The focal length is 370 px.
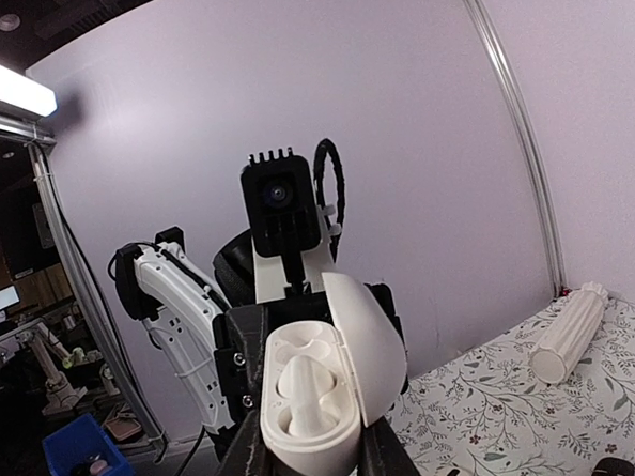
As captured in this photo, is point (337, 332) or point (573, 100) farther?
point (573, 100)

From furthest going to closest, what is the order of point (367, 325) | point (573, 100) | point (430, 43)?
point (430, 43) > point (573, 100) > point (367, 325)

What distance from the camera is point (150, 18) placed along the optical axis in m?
0.612

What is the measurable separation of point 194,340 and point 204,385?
0.065 metres

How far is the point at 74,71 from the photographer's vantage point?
0.600 metres

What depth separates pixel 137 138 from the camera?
63.8 cm

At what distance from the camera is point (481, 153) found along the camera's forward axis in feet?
2.422

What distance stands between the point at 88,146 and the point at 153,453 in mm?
677

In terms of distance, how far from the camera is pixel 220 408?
1.492 feet

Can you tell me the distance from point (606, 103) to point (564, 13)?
0.611 ft

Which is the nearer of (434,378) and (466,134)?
(434,378)

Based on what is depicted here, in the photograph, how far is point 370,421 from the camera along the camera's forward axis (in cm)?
7.6

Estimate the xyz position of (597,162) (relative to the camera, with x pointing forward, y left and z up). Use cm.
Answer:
(56.7, -55.5, 15.0)

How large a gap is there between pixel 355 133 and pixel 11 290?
4168mm

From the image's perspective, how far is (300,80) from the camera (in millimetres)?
671

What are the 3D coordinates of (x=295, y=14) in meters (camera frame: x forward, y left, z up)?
(0.655, 0.043, 0.459)

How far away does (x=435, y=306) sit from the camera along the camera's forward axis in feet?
2.484

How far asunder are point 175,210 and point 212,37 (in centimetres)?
35.4

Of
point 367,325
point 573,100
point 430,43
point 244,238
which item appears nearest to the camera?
point 367,325

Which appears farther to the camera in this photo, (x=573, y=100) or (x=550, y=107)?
(x=550, y=107)

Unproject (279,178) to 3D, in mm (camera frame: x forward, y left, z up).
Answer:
(181, 19, 30)

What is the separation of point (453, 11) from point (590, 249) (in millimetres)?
625

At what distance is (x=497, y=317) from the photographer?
784mm
